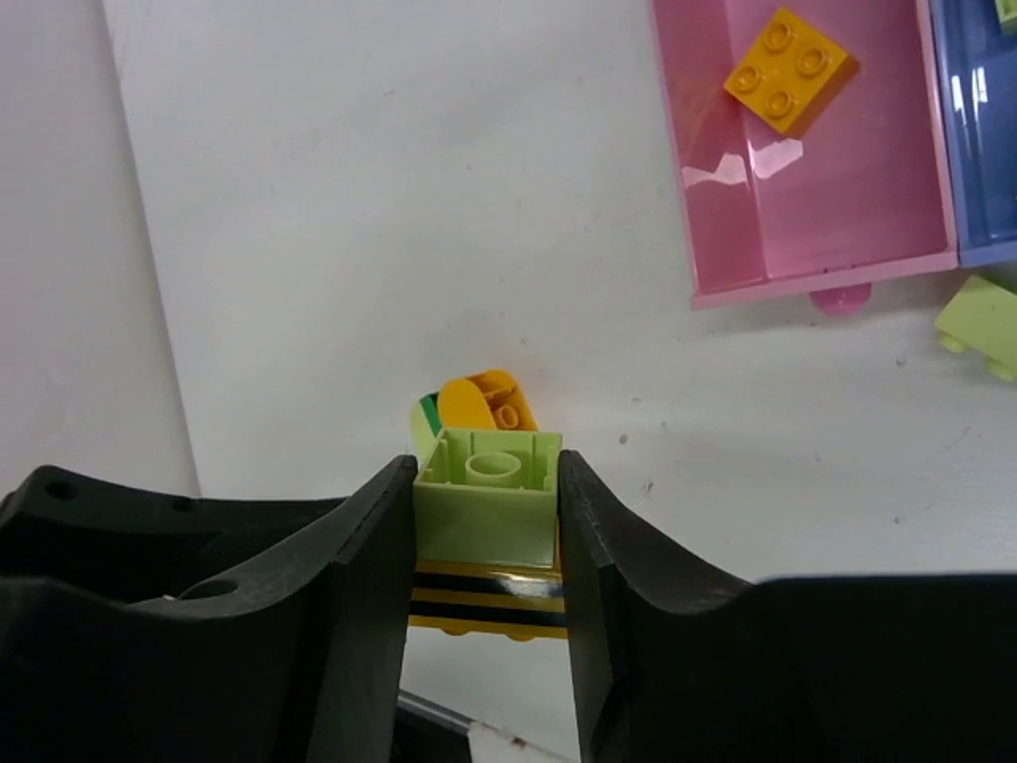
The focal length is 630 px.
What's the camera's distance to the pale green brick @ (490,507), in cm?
13.7 centimeters
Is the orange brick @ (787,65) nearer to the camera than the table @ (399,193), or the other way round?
the orange brick
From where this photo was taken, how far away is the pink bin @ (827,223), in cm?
24.2 centimeters
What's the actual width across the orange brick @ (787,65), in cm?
3.5 centimeters
